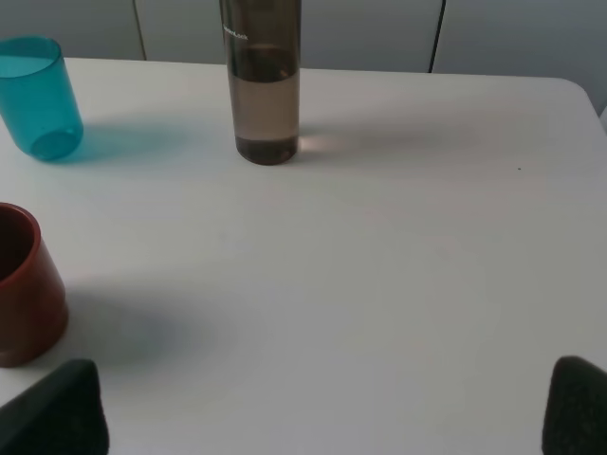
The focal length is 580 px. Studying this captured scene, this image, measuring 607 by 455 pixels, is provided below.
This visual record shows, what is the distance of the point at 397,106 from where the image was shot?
62.0 centimetres

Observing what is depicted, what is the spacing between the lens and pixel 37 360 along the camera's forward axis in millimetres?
398

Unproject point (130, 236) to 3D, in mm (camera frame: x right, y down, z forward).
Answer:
(-145, 6, 479)

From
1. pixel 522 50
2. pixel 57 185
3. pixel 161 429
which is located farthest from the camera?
pixel 522 50

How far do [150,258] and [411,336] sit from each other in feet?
0.696

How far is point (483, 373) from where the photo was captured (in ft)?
1.319

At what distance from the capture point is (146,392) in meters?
0.384

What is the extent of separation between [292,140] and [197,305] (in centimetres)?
19.2

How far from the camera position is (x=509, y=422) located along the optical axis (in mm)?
378

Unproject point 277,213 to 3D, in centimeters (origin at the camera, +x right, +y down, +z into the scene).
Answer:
(-2.5, -1.3, 50.3)

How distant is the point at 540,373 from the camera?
15.88 inches

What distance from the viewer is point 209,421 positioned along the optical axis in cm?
37.1

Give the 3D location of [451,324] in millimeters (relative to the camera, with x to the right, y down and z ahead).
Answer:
(108, 71, 429)

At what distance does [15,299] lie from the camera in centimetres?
34.9

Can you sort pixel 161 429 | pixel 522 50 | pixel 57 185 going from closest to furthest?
1. pixel 161 429
2. pixel 57 185
3. pixel 522 50

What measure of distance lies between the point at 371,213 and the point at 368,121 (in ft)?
0.447

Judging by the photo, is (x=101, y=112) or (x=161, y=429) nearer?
(x=161, y=429)

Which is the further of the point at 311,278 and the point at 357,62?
the point at 357,62

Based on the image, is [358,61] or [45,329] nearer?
[45,329]

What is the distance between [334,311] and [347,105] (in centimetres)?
27.1

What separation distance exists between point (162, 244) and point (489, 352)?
0.873 feet

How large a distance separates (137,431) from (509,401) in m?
0.243

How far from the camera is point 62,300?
0.403m
